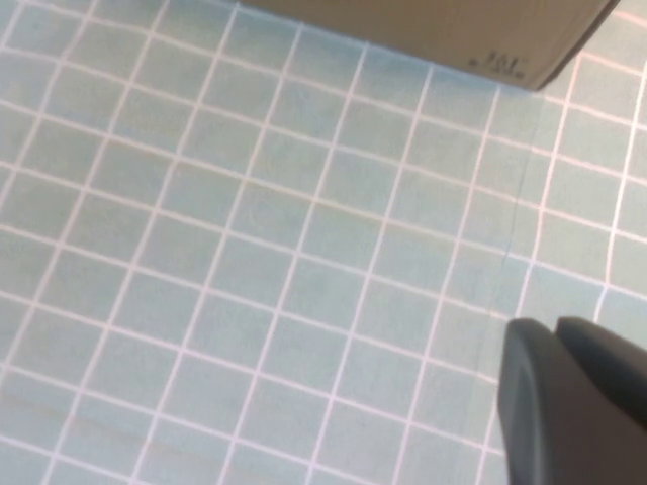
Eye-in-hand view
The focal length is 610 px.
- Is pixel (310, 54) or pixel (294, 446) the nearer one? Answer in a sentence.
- Pixel (294, 446) is nearer.
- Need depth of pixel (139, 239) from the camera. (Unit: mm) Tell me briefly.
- Around 396mm.
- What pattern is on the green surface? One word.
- Grid
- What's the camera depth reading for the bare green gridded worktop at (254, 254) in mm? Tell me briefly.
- 396mm or so.
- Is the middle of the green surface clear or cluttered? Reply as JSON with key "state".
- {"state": "clear"}
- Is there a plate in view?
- No, there is no plate in view.
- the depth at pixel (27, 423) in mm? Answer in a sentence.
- The camera is 365mm from pixel (27, 423).
